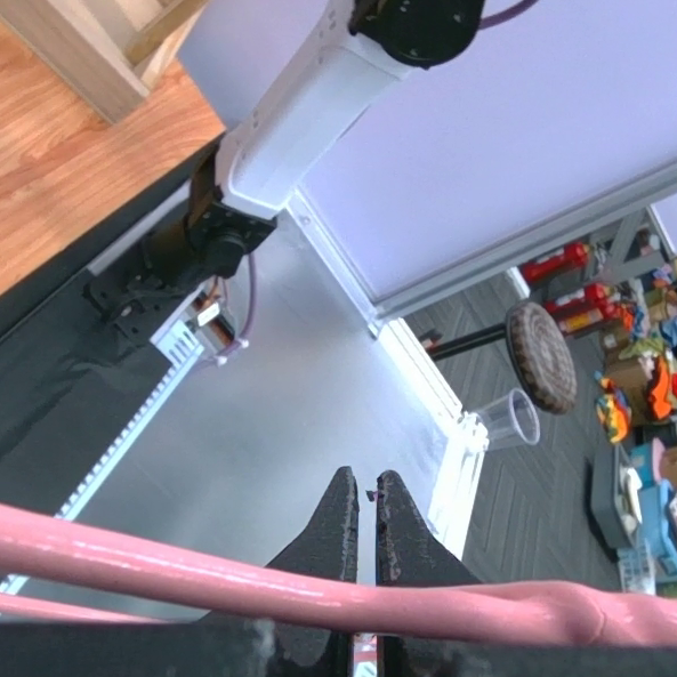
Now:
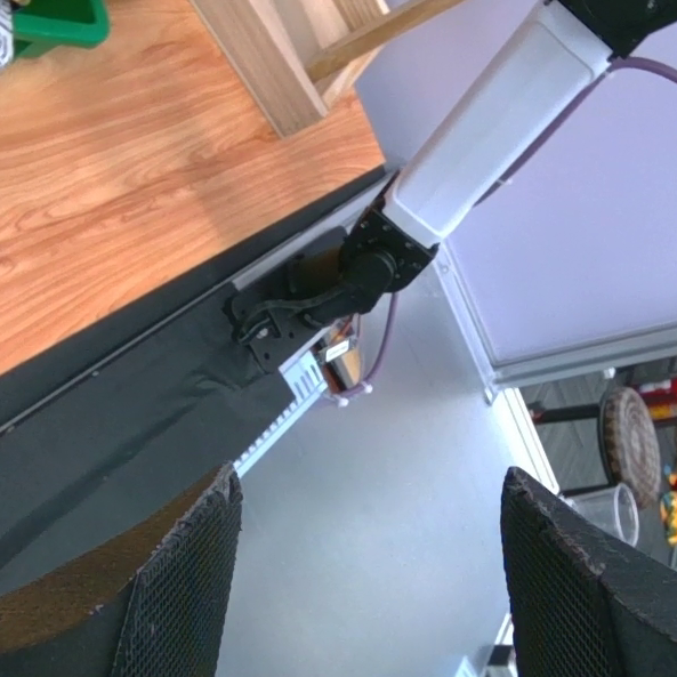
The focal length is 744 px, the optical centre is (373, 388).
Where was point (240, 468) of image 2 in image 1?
[127, 439]
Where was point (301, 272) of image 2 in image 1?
[155, 246]
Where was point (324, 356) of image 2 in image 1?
[196, 321]
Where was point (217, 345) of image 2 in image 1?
[84, 329]
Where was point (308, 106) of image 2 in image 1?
[130, 91]
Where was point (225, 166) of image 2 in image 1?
[59, 161]
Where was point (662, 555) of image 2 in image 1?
[604, 456]
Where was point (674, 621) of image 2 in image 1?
on the gripper
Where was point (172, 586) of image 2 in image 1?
on the gripper
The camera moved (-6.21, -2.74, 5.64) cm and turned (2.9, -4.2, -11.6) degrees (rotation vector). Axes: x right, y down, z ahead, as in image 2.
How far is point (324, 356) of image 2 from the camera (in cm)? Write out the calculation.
Match in image 1: (196, 321)
Lens distortion: small
With the camera's turn undone = (196, 321) rotated by (-2.9, 4.2, 11.6) degrees = (266, 331)
Shift in x = 266 - 324 = -58 px
Pixels from centre = 266 - 373 = -107 px
Depth = (focal length × move right - pixels from centre × move ahead) / shift = (744 × (-6.21) - (-107) × 5.64) / (-58) = (-4620.24 - (-603.48)) / (-58) = -4016.76 / (-58) = 69.3 cm
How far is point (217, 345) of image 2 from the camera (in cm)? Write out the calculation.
Match in image 1: (84, 329)
Lens distortion: small
With the camera's turn undone = (84, 329) rotated by (-2.9, 4.2, 11.6) degrees = (159, 318)
Shift in x = 159 - 217 = -58 px
Pixels from centre = 159 - 373 = -214 px
Depth = (focal length × move right - pixels from centre × move ahead) / shift = (744 × (-6.21) - (-214) × 5.64) / (-58) = (-4620.24 - (-1206.96)) / (-58) = -3413.28 / (-58) = 58.8 cm
